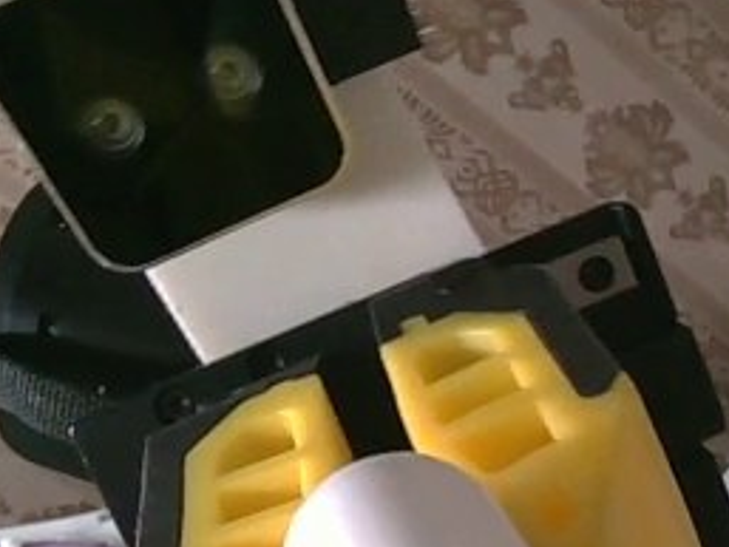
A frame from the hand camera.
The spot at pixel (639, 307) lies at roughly 182mm from the camera.
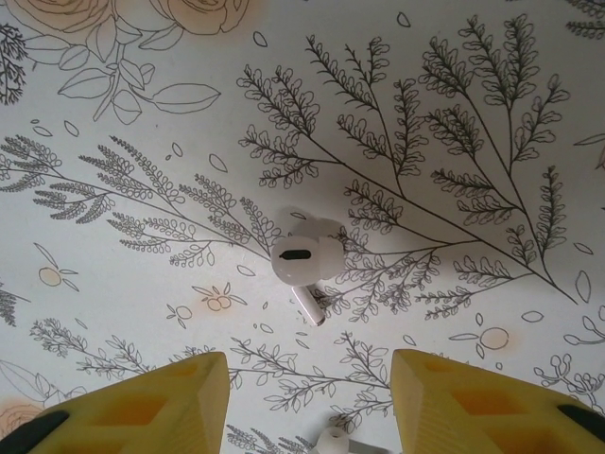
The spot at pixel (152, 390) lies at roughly 71mm from the camera.
